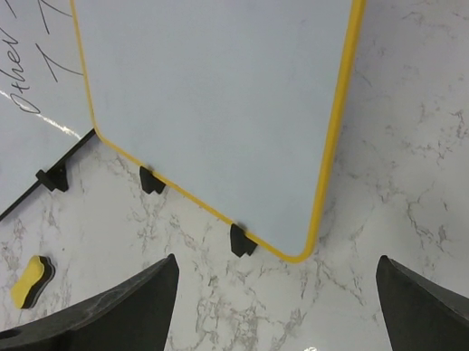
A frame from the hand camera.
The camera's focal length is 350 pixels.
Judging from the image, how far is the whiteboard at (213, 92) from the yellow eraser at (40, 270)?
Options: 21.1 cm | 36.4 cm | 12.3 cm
36.4 cm

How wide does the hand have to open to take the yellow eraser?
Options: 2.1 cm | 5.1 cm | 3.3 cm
3.3 cm

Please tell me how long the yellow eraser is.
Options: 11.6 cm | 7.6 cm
7.6 cm

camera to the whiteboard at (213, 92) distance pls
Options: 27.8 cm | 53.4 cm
27.8 cm

